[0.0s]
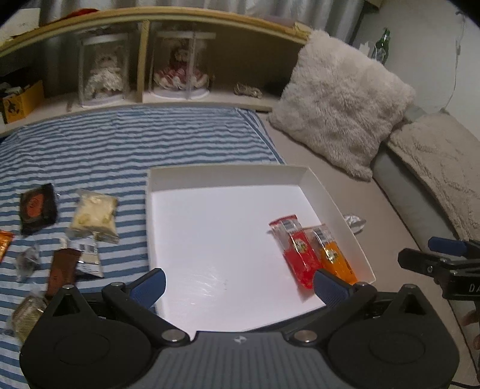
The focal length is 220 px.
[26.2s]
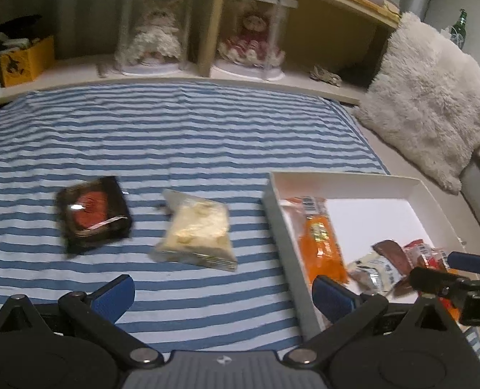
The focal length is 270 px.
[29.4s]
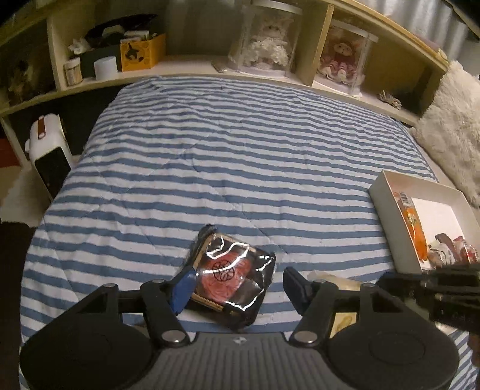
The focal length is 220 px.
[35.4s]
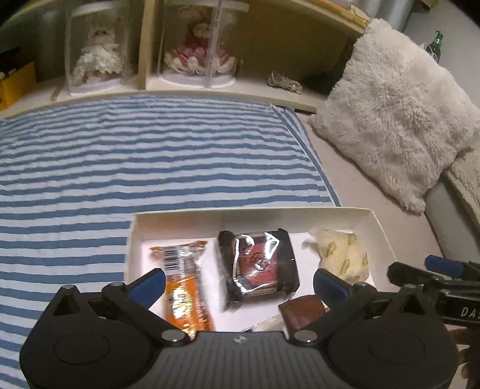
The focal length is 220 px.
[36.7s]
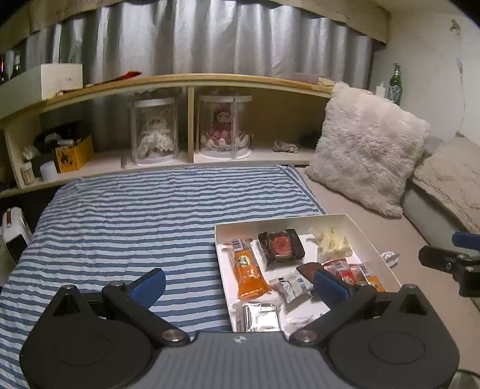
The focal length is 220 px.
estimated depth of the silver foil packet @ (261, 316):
30 centimetres
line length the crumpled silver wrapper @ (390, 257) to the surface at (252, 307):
38 centimetres
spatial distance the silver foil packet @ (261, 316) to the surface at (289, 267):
15 centimetres
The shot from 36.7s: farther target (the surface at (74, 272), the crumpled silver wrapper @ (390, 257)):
The crumpled silver wrapper @ (390, 257)
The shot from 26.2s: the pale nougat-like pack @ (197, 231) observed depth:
27 centimetres
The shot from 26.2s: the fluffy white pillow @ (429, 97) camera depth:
49 centimetres
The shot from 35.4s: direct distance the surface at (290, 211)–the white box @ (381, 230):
15 centimetres
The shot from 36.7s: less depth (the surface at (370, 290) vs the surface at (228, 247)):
The surface at (370, 290)
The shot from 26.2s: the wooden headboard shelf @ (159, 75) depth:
53 centimetres
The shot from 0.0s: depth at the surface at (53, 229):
27 centimetres
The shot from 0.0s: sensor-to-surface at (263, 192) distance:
44 centimetres
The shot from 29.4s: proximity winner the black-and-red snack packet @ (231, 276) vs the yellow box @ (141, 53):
The black-and-red snack packet
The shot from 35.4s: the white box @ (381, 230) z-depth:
28 centimetres
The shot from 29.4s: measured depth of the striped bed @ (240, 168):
29 centimetres
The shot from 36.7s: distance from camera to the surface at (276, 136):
96 centimetres
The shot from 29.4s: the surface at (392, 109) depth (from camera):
57 centimetres
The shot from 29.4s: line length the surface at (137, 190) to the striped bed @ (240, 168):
14 centimetres
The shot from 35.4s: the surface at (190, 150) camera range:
32 centimetres
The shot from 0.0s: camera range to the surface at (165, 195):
38 centimetres
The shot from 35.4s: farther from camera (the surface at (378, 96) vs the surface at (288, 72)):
The surface at (288, 72)
